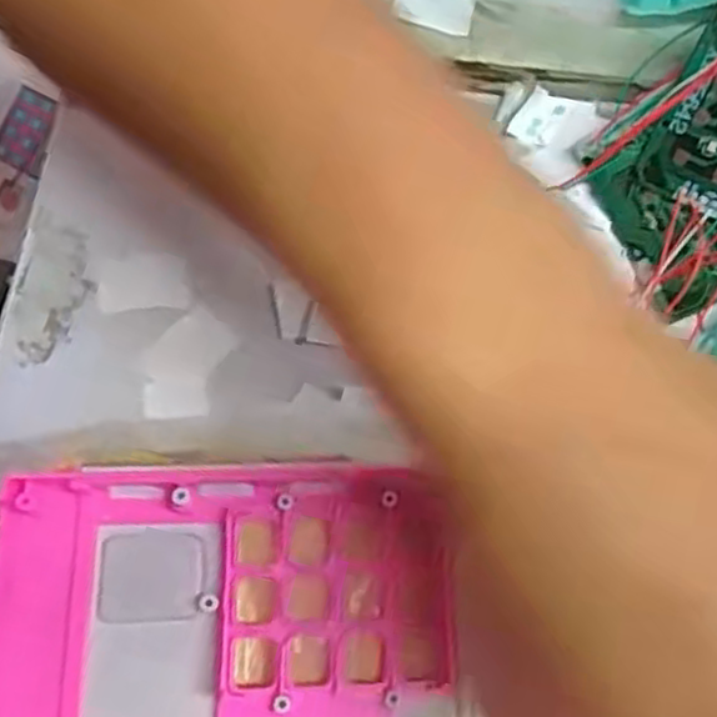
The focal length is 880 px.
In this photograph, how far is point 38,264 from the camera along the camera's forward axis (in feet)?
1.01

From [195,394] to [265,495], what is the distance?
5.7 cm

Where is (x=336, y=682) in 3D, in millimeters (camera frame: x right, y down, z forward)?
(-5, 84, 231)

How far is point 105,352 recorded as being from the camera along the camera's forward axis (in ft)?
0.97

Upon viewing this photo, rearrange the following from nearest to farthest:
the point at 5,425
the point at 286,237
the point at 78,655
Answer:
the point at 286,237 < the point at 78,655 < the point at 5,425

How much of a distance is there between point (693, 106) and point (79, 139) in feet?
0.70

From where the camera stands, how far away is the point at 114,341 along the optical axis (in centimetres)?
29.9

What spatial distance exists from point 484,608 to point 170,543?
0.09 meters

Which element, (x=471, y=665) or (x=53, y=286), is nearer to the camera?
(x=471, y=665)

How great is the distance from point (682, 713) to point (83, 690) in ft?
0.52

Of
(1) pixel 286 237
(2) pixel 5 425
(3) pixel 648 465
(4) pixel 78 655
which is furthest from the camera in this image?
(2) pixel 5 425

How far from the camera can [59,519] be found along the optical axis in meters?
0.24

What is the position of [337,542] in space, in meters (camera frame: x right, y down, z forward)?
(-0.005, 0.052, 0.251)

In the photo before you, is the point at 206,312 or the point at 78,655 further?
the point at 206,312

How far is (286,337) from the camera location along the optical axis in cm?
30.0

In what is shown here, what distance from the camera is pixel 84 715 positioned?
232 millimetres

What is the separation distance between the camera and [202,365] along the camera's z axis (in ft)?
0.97

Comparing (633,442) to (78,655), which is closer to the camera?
(633,442)

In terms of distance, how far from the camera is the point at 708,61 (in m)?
0.29

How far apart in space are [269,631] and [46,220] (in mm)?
167

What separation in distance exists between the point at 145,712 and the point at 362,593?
63mm

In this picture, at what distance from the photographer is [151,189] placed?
315mm

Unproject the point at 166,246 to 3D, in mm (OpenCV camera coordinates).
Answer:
(-66, -39, 309)
